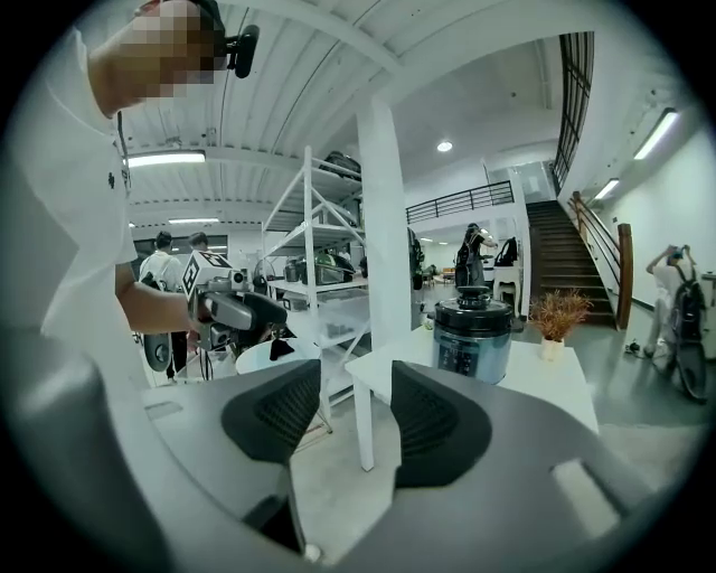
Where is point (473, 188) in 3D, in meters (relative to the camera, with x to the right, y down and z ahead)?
(4.056, -3.214, 4.812)

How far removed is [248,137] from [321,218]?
177.9cm

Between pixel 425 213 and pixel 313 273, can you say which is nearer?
pixel 313 273

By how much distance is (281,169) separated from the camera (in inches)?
84.38

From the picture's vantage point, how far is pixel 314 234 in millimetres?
1319

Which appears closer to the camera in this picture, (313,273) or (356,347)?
(313,273)

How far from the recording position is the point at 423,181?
6.17m

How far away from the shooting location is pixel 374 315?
4.199ft

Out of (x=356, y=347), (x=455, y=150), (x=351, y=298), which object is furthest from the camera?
(x=455, y=150)

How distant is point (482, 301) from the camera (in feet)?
1.42

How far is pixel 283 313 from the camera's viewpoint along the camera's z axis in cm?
25.5

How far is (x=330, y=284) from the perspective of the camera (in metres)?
1.19

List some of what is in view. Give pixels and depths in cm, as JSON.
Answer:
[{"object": "cooker", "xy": [472, 337], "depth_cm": 37.3}]

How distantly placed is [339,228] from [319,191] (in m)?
0.55

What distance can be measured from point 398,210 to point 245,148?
2351mm

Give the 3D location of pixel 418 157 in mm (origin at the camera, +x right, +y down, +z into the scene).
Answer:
(2269, -4573, 5270)

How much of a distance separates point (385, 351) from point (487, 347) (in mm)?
448

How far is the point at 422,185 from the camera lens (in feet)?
20.53
